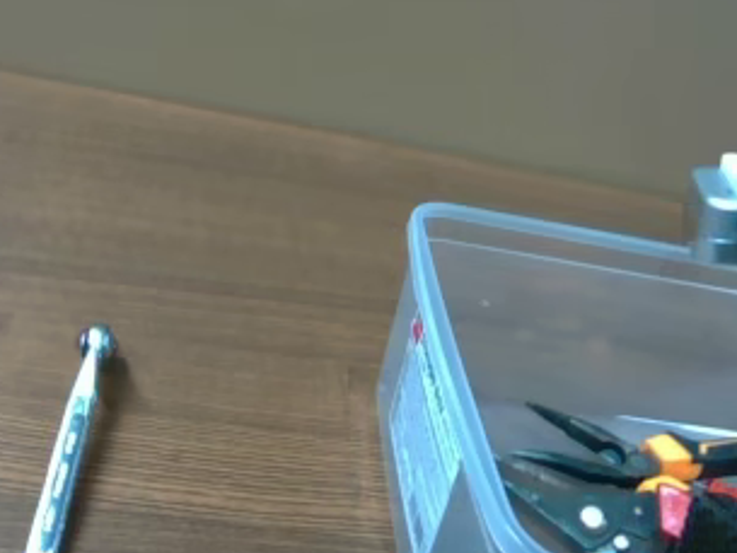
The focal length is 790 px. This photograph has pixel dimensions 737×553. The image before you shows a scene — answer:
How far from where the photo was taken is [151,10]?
554 millimetres

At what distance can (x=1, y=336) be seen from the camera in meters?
0.341

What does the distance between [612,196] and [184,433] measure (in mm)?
451

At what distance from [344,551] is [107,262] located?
0.200 meters

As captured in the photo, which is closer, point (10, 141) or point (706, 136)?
point (10, 141)

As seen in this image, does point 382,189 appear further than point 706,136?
No

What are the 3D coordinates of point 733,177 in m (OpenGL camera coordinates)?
(0.119, 0.033, -0.264)

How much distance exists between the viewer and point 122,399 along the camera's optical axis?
330 mm

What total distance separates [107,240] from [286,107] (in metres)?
0.231

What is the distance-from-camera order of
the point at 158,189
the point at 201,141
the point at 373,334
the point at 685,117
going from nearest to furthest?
the point at 373,334, the point at 158,189, the point at 201,141, the point at 685,117

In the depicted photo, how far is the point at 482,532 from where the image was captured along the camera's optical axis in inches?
8.36

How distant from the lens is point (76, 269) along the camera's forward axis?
393 millimetres

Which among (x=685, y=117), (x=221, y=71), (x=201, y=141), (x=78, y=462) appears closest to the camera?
(x=78, y=462)

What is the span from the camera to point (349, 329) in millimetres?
412

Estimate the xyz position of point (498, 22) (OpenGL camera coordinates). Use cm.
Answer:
(9.6, 18.9, -58.5)

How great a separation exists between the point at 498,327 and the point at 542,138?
31.8 centimetres

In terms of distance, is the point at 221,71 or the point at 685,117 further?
the point at 685,117

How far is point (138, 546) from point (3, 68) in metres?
0.428

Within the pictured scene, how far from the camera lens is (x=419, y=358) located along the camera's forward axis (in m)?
0.284

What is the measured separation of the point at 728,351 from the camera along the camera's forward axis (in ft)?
1.290

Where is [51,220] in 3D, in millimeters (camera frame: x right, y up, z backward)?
(-175, 31, -422)

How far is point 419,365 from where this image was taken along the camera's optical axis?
0.283 metres

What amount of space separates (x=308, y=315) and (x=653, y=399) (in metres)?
0.179
